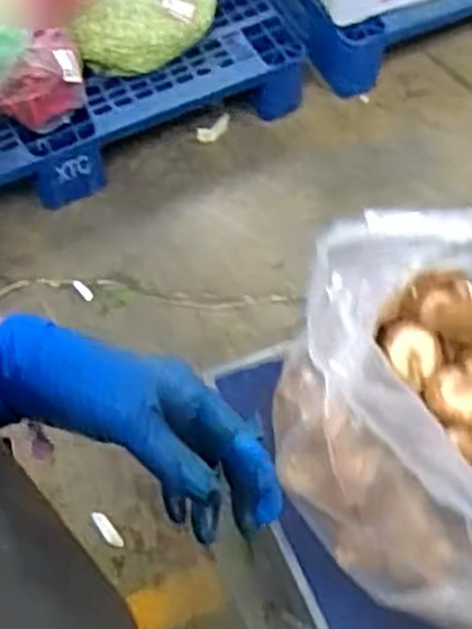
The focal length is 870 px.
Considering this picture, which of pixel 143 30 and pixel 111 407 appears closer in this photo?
pixel 111 407

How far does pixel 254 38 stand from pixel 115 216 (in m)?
0.491

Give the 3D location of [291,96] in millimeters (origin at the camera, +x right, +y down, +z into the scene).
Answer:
(123, -492, 2048)

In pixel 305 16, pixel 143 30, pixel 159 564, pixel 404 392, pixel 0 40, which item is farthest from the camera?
pixel 305 16

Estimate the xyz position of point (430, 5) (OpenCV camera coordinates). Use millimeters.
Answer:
(418, -665, 1997)

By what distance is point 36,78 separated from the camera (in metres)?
1.727

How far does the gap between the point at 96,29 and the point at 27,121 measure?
23.2 cm

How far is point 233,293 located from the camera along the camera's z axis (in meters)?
1.831

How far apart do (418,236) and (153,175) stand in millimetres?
1412

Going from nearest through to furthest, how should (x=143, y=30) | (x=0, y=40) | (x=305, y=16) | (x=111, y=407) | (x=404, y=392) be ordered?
(x=111, y=407), (x=404, y=392), (x=0, y=40), (x=143, y=30), (x=305, y=16)

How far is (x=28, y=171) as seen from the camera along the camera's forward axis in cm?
182.0

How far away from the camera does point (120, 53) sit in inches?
73.41

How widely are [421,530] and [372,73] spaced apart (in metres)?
1.563

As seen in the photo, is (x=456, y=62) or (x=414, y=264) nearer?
(x=414, y=264)

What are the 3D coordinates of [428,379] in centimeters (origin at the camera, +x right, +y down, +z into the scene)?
(16.9, 5.8, 77.4)

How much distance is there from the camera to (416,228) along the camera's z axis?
0.617 m

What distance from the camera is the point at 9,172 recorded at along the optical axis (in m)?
1.809

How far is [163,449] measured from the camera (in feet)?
1.334

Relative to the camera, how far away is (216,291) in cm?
183.0

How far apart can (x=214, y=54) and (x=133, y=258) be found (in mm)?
483

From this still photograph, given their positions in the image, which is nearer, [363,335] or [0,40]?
[363,335]

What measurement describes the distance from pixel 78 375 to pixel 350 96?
6.016 ft

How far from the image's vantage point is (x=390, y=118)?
84.22 inches
